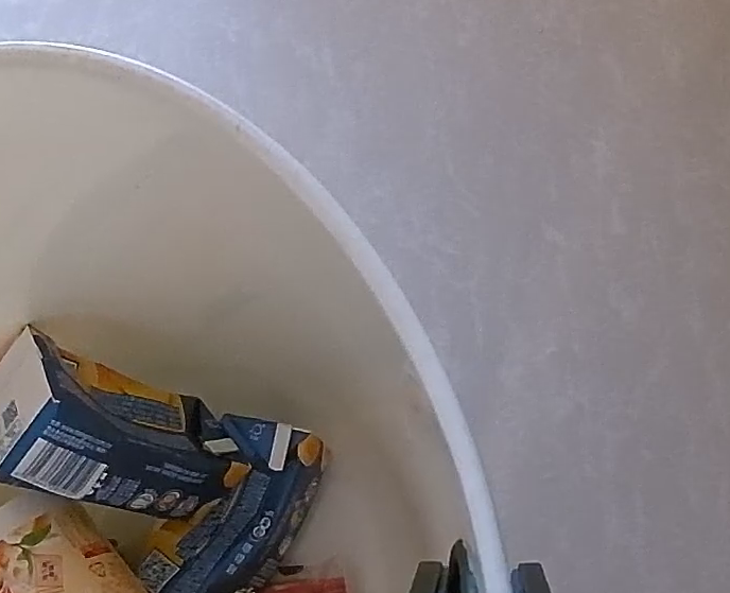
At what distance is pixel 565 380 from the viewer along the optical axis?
15.04 inches

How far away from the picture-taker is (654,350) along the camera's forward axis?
0.380 m

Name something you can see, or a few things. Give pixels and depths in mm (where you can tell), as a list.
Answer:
- white trash bin (399, 300)
- tiled floor (612, 97): 422 mm
- paper cup (61, 585)
- crushed blue carton (253, 522)
- blue drink carton (103, 433)

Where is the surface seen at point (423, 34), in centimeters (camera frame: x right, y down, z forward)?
(3.0, -15.6, 44.6)

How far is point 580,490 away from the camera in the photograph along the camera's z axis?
36.5cm

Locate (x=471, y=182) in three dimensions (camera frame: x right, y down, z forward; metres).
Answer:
(0.056, -0.062, 0.417)

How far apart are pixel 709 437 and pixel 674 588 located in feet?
0.261

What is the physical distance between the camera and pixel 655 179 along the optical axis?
0.405 metres

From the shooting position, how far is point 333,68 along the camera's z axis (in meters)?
0.447

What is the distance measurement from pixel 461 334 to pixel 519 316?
31mm

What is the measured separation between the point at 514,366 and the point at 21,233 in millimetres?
259

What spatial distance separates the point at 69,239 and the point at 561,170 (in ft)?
0.945

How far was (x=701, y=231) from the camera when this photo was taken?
0.394 metres

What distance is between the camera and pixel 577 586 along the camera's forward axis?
0.352 m

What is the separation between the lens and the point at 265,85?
45.0 centimetres
